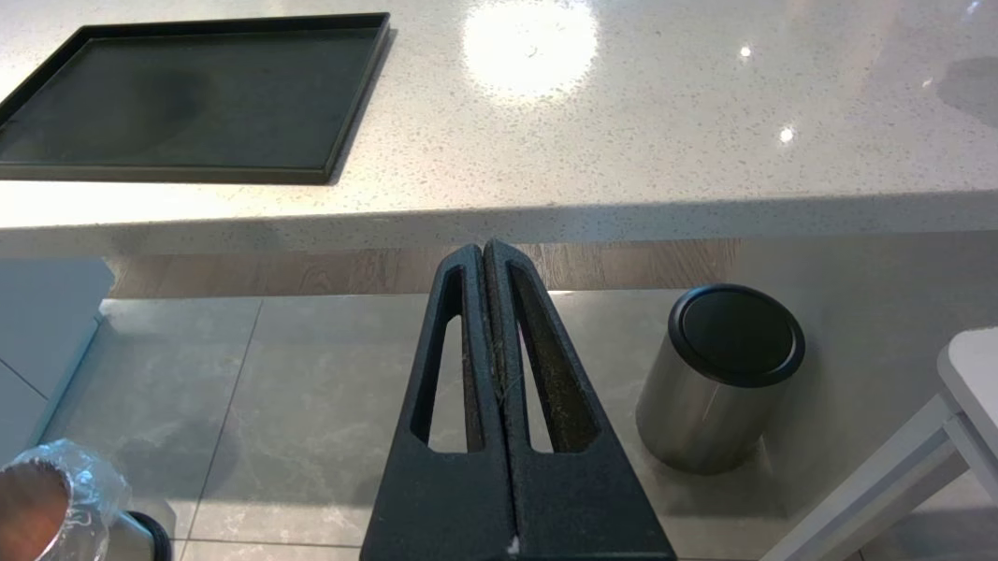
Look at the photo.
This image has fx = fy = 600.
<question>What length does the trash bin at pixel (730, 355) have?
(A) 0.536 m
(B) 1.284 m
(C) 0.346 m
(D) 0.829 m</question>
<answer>C</answer>
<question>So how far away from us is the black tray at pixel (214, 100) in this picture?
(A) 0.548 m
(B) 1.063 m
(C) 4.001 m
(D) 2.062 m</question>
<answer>A</answer>
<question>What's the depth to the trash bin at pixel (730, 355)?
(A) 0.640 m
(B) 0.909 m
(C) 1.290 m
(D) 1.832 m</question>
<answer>B</answer>
